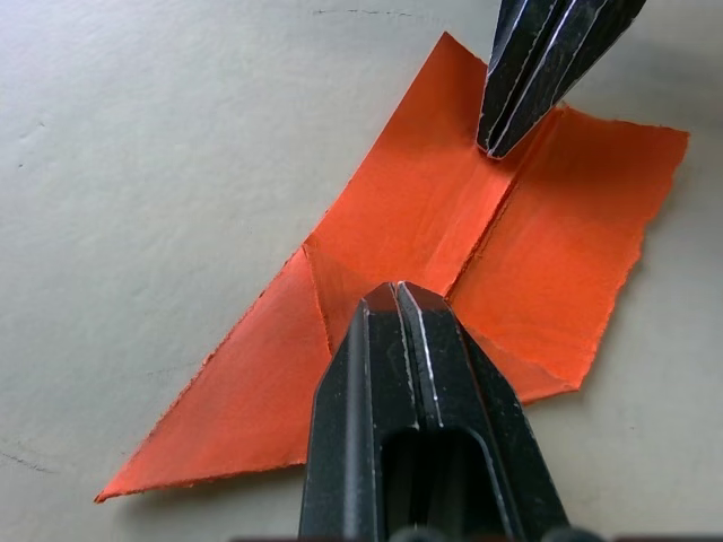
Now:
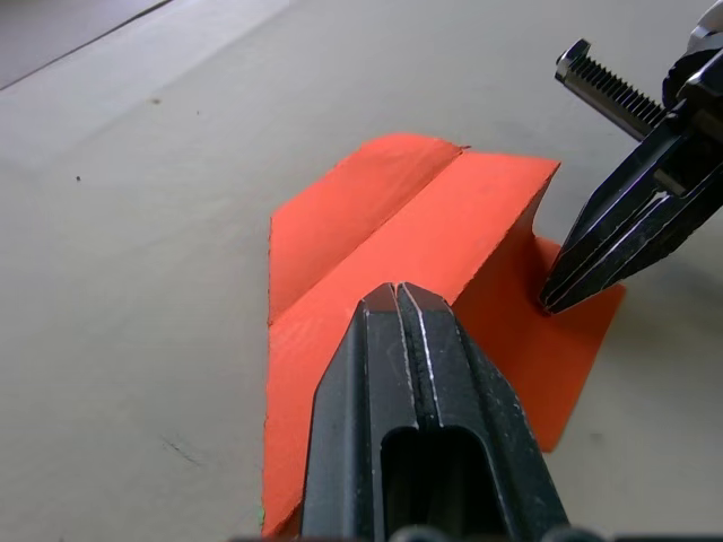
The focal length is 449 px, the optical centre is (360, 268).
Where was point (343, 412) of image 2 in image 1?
on the gripper
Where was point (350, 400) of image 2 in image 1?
on the gripper
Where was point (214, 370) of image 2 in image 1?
[44, 336]
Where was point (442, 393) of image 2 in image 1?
on the gripper
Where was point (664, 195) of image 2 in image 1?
out of view
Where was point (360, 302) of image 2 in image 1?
on the gripper
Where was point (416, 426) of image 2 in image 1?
on the gripper
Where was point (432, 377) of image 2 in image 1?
on the gripper
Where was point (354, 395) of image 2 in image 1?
on the gripper
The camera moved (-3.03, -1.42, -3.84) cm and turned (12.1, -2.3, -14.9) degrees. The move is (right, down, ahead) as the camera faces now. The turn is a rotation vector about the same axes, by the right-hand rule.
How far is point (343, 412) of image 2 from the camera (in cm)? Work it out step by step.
Same point in image 1: it moves with the camera, so can't triangulate
Depth by eye ≈ 6.1 cm
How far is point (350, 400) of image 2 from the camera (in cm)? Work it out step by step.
Same point in image 1: it moves with the camera, so can't triangulate
Depth by eye ≈ 6.2 cm
